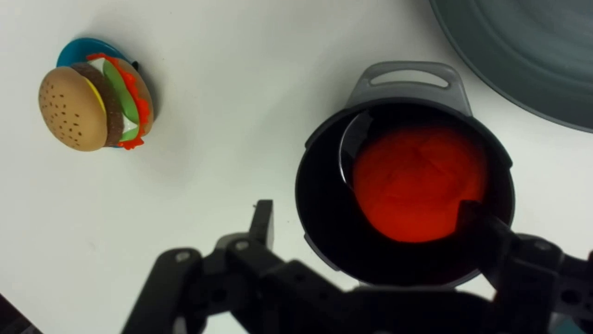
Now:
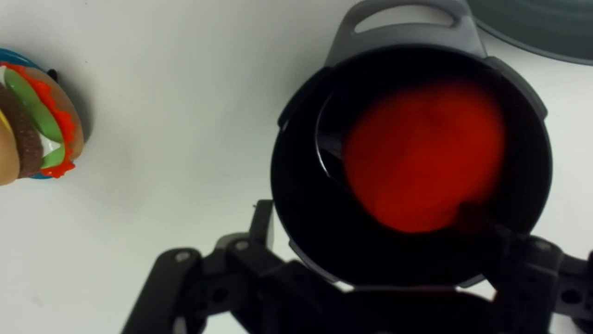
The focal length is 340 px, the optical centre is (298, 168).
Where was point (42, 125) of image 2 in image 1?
[126, 108]
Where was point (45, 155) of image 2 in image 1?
[124, 131]
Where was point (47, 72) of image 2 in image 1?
[132, 64]
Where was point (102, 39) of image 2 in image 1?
[179, 43]
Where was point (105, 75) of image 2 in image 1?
[176, 71]
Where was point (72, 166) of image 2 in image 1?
[141, 142]
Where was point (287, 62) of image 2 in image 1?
[327, 83]
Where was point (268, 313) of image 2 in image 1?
on the gripper
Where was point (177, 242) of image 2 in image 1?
[213, 216]
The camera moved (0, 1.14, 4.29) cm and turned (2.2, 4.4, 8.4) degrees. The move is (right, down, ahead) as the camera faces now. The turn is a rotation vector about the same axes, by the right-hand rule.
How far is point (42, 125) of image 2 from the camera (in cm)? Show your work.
In image 1: (126, 108)
Lens distortion: small
Corrected for the turn = (126, 108) rotated by (-2.2, -4.4, -8.4) degrees = (86, 148)
Disparity in x = 86 - 42 = 44 px
Pixels from centre = 86 - 298 = -212 px
Depth = (focal length * move right - pixels from centre * move ahead) / disparity = (340 * 0 - (-212) * 4.29) / 44 = (0 - (-909.48)) / 44 = 909.48 / 44 = 20.7 cm
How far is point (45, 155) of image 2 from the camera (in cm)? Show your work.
In image 1: (124, 131)
Lens distortion: small
Corrected for the turn = (124, 131) rotated by (-2.2, -4.4, -8.4) degrees = (87, 172)
Disparity in x = 87 - 45 = 42 px
Pixels from centre = 87 - 298 = -211 px
Depth = (focal length * move right - pixels from centre * move ahead) / disparity = (340 * 0 - (-211) * 4.29) / 42 = (0 - (-905.19)) / 42 = 905.19 / 42 = 21.6 cm
